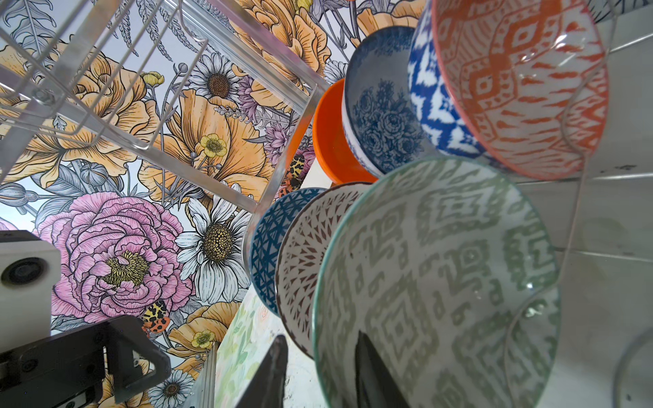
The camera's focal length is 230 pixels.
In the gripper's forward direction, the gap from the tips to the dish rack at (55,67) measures 5.5 inches.
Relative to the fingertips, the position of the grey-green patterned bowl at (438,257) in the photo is higher.
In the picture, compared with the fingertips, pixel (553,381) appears lower.
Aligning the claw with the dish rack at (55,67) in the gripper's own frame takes 7.6 inches left and 4.1 inches up.
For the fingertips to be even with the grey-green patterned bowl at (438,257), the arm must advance 1.7 inches.
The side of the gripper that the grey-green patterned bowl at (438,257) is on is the right.
